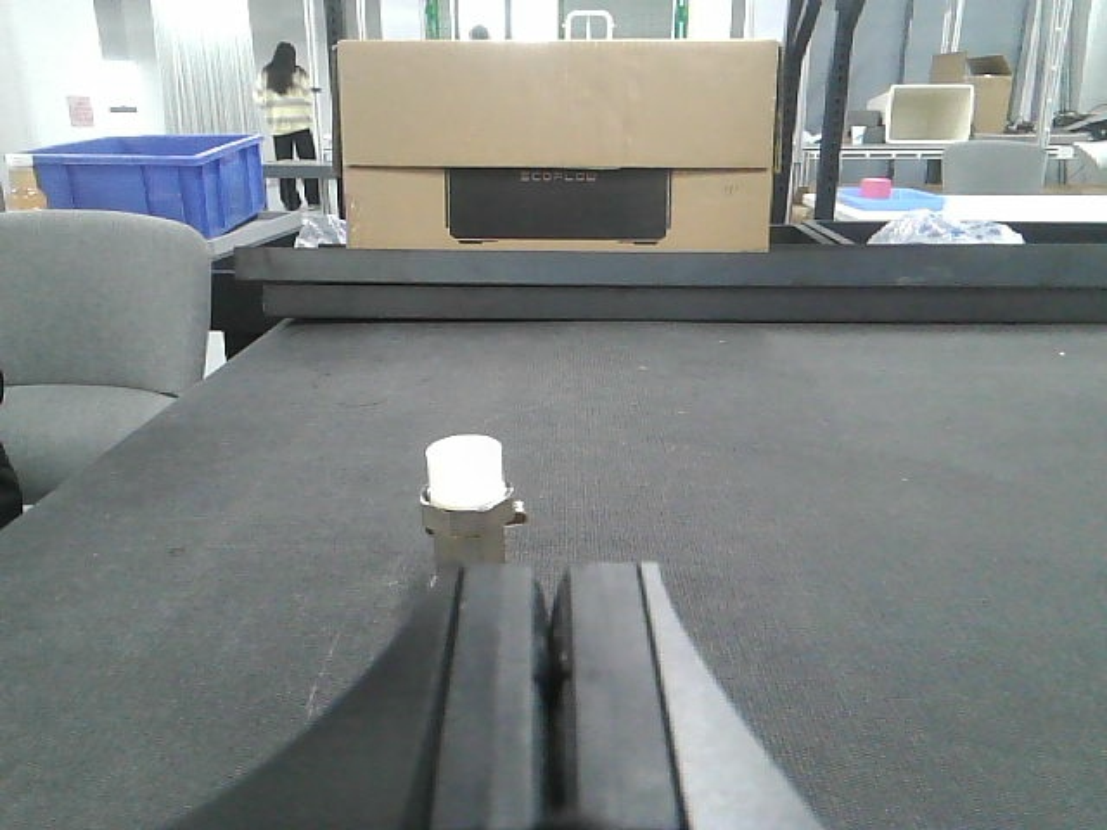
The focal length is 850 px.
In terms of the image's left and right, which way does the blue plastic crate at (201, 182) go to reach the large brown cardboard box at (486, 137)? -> Right.
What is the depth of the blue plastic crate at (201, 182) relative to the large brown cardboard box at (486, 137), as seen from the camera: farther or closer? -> Farther.
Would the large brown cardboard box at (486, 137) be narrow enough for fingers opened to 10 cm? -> No.
